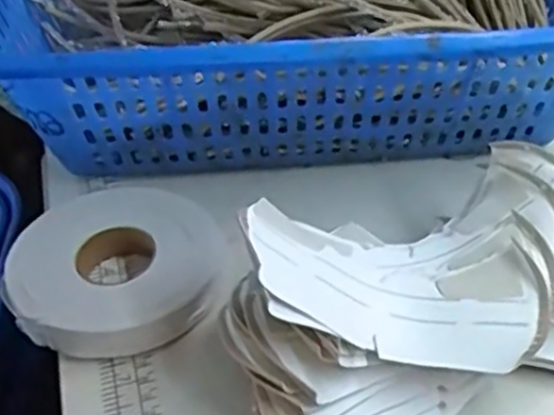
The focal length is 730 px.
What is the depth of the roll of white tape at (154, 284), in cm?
40.4
